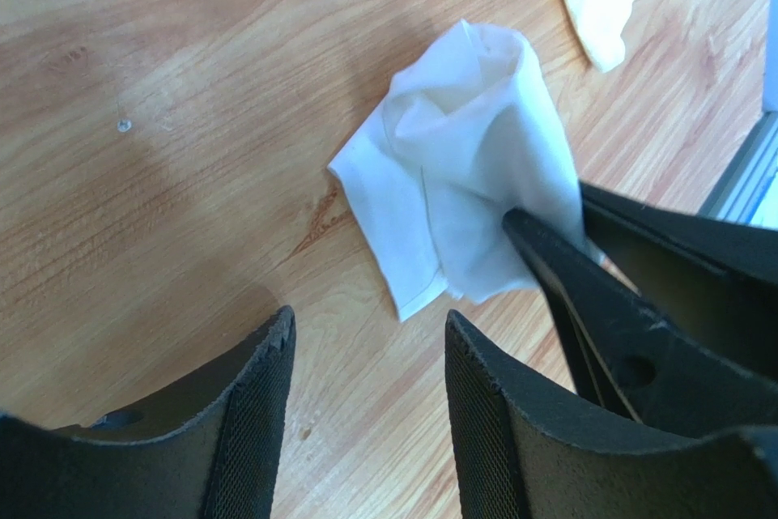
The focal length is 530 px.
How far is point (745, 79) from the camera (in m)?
0.45
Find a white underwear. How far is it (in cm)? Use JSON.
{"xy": [453, 164], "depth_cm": 16.0}
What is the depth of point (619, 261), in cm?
16.1
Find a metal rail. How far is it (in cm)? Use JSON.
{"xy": [746, 171], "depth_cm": 50.7}
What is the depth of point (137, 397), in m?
0.13
